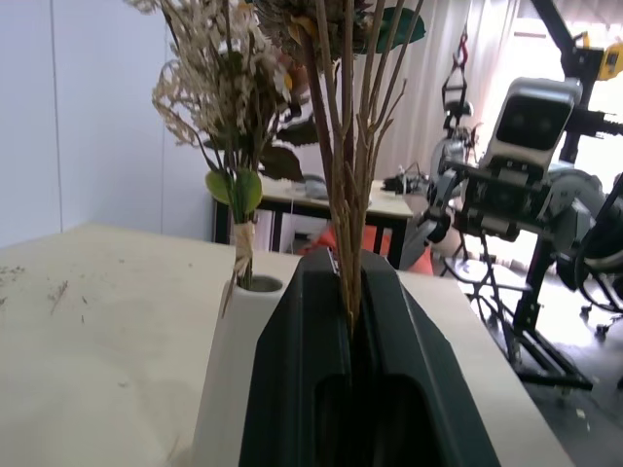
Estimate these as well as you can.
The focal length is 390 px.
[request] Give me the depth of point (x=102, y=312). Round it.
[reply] 47 centimetres or so.
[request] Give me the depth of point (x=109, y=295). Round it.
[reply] 52 centimetres or so.
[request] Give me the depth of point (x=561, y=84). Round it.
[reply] 26 centimetres or so.
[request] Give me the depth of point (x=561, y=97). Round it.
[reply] 25 centimetres or so.
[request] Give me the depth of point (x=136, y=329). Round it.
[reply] 45 centimetres or so.
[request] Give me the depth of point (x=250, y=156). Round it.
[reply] 23 centimetres or so.
